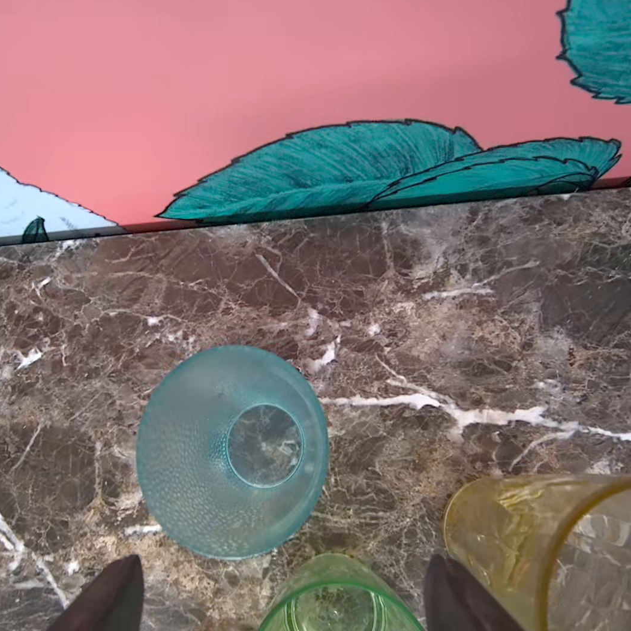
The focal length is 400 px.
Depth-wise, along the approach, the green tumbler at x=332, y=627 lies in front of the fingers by 9 centimeters.
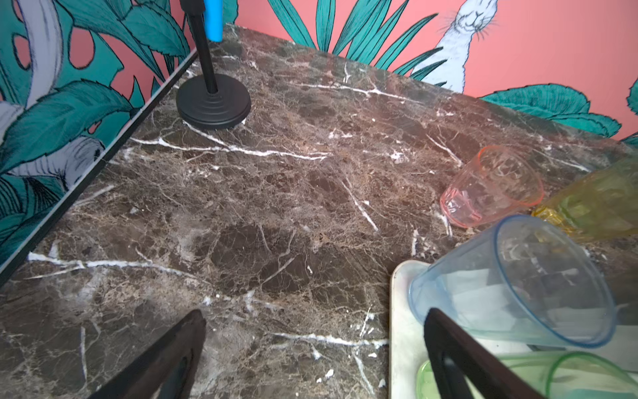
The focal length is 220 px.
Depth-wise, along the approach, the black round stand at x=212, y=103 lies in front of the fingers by 31 centimeters.
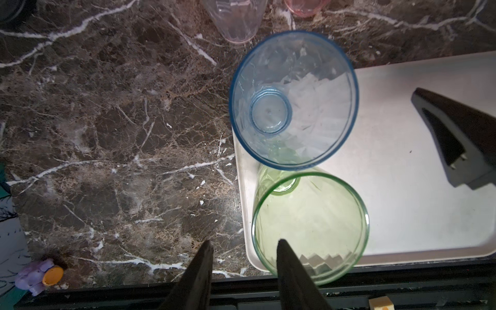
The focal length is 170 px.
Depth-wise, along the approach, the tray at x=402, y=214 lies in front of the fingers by 13 centimeters.
